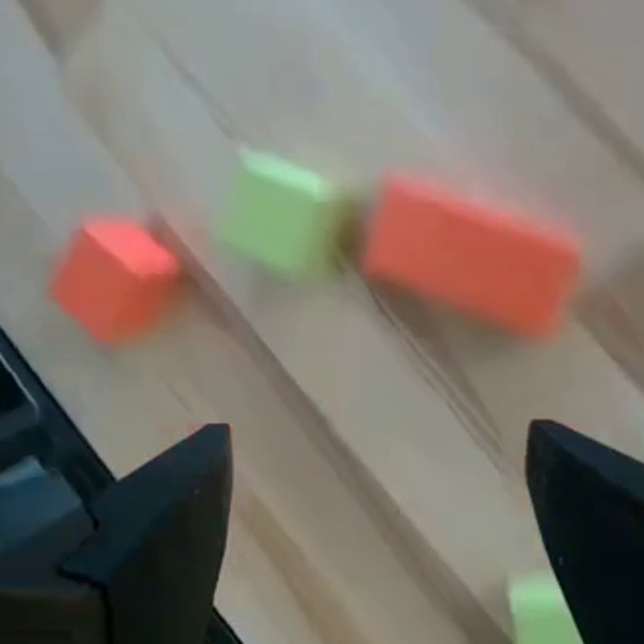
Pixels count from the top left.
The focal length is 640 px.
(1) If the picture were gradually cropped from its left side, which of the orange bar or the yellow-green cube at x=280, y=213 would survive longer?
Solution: The orange bar.
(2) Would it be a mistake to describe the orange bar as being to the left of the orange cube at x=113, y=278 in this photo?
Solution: Yes.
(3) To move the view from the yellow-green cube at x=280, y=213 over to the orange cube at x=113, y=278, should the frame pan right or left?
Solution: Left.
